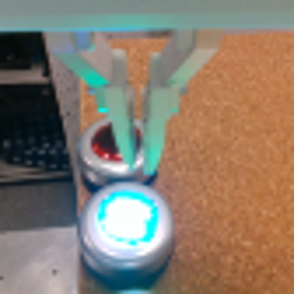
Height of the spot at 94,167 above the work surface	35 mm.
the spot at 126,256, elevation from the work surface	37 mm.
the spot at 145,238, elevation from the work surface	38 mm.
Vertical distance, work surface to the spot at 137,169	34 mm.
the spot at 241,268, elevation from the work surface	0 mm.
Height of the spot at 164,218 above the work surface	37 mm.
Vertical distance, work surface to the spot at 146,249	36 mm.
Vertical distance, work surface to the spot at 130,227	41 mm.
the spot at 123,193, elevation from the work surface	40 mm.
